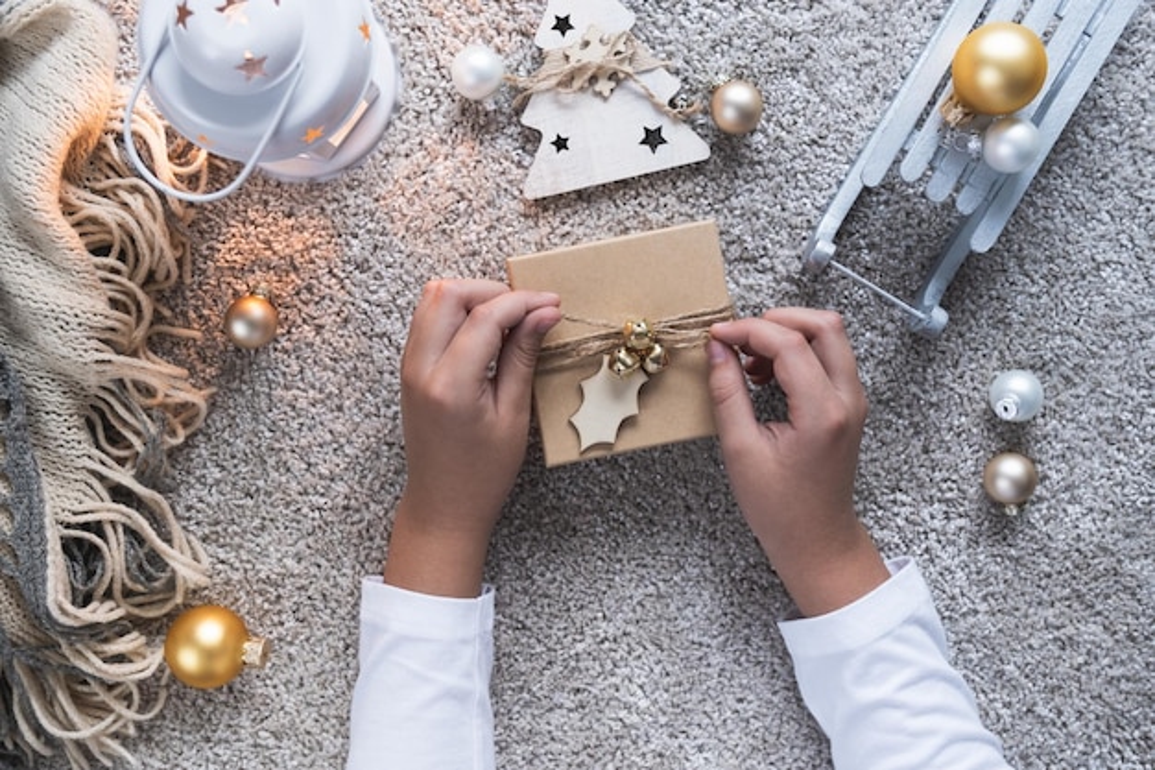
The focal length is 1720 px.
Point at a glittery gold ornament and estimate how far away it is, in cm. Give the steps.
Pixel: (211, 647)
Opposite edges: (165, 647), (268, 647)
Size in pixels = 268 - 165 = 103 px
True size ≈ 6.2 cm
Distance = focal length × true size / size in pixels = 1720 × 6.2 / 103 = 103.5 cm
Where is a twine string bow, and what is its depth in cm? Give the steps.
Pixel: (598, 69)
Opposite edges: (508, 76), (700, 106)
Size in pixels = √((700 - 508)² + (106 - 76)²) = 194 px
True size ≈ 11.7 cm
Distance = focal length × true size / size in pixels = 1720 × 11.7 / 194 = 103.7 cm
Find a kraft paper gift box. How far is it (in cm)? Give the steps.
Pixel: (617, 301)
Opposite edges: (593, 457), (654, 231)
Size in pixels = √((654 - 593)² + (457 - 231)²) = 234 px
True size ≈ 13.5 cm
Distance = focal length × true size / size in pixels = 1720 × 13.5 / 234 = 99.2 cm
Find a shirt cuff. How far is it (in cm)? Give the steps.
Pixel: (860, 615)
Opposite edges: (790, 650), (925, 584)
Size in pixels = √((925 - 790)² + (650 - 584)²) = 150 px
True size ≈ 8.9 cm
Distance = focal length × true size / size in pixels = 1720 × 8.9 / 150 = 102.1 cm
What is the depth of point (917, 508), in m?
1.062
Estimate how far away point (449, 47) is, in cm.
105.7
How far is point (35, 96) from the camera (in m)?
0.989
